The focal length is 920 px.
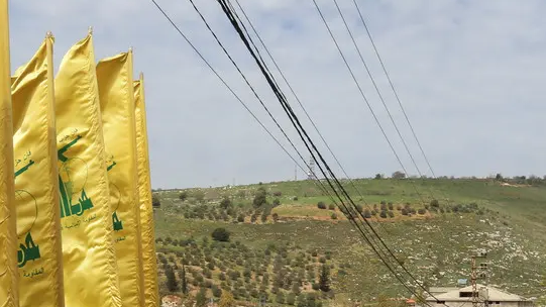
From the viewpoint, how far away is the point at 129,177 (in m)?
12.1

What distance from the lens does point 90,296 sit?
10709 millimetres

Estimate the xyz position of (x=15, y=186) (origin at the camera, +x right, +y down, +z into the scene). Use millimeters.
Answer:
(-2284, 300, 8378)

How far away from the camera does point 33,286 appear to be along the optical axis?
26.2 ft

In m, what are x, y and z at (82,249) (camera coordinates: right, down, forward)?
(-2.18, 1.11, 10.66)

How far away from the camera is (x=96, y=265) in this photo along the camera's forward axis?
10.7 metres

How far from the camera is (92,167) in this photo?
1059 cm

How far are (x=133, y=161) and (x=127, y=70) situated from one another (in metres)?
1.20

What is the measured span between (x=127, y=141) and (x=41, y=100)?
3.34 m

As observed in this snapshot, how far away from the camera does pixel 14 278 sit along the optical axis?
6658 millimetres

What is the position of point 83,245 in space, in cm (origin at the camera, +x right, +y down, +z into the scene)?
(-216, 106, 1066)

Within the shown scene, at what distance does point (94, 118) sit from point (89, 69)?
0.62 m

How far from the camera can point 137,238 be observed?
39.4ft

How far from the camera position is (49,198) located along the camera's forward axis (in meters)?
8.28

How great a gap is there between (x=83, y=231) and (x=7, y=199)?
405 cm

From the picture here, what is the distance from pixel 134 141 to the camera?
12.1 metres
